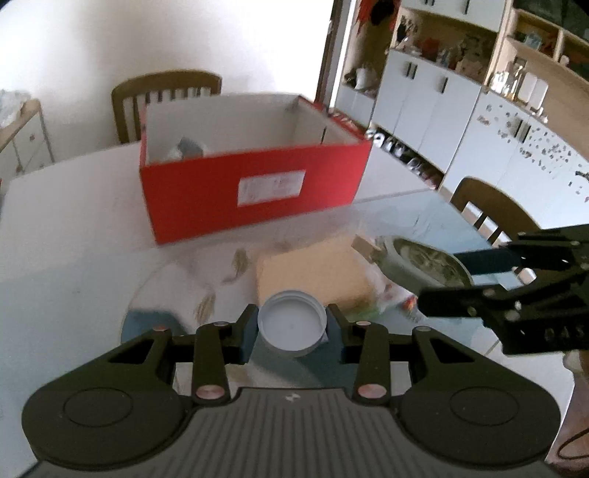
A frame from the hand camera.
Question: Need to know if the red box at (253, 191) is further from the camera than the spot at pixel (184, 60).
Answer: no

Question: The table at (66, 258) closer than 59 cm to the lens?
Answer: yes

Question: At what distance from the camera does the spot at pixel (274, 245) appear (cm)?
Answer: 33

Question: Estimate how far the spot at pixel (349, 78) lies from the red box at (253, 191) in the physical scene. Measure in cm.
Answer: 298

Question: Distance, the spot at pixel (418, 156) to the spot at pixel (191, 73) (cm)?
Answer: 204

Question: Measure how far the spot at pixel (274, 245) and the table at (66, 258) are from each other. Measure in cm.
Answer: 27

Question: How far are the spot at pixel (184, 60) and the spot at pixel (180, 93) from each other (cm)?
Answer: 14

